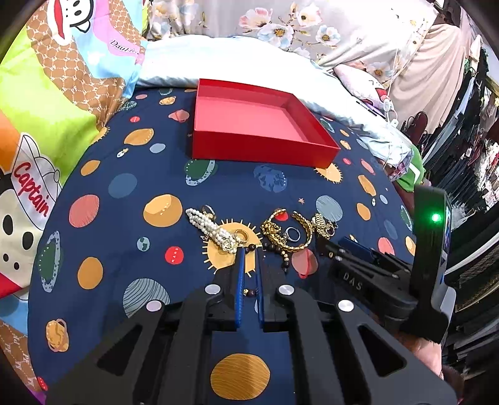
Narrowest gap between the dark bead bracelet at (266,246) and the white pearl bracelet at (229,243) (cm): 2 cm
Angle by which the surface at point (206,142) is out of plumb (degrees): 2 deg
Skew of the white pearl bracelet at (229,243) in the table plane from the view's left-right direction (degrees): 22 deg
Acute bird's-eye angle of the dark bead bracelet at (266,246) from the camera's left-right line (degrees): 46 deg
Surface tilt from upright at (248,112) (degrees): 89 deg
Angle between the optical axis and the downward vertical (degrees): 40 deg
